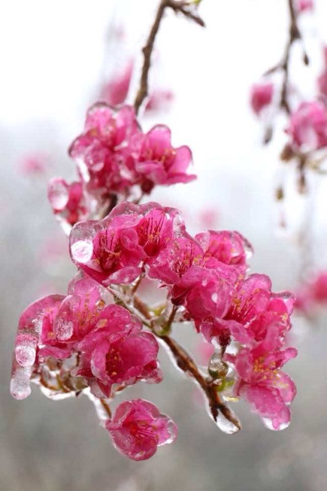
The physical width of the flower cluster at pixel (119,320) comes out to 4.0 in.
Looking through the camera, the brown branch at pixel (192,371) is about 12.6 in away.
